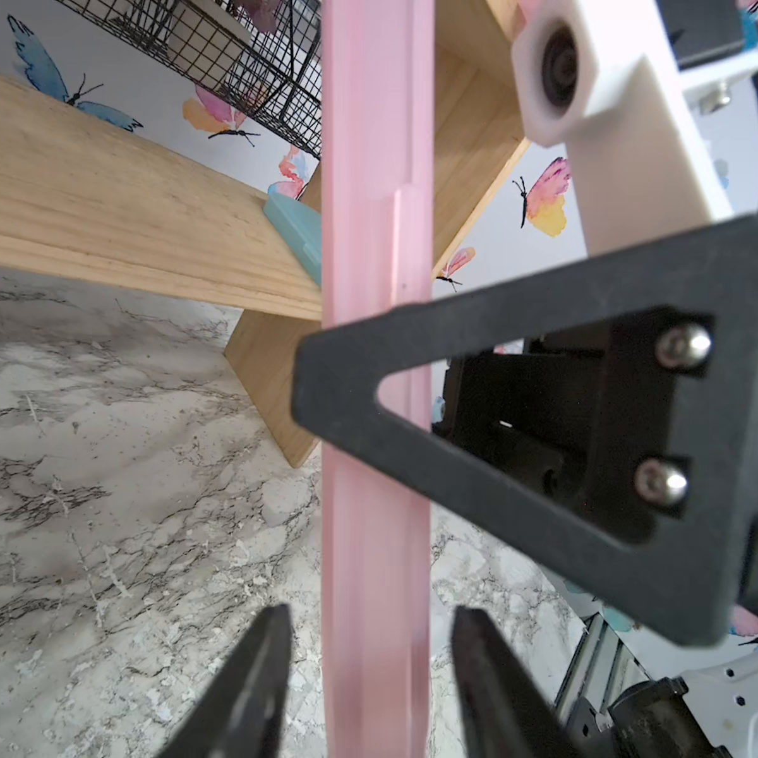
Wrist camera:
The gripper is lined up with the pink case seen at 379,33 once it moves two millimetres right and one hundred seven millimetres up.
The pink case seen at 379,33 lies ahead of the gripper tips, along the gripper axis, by thirty-six millimetres.
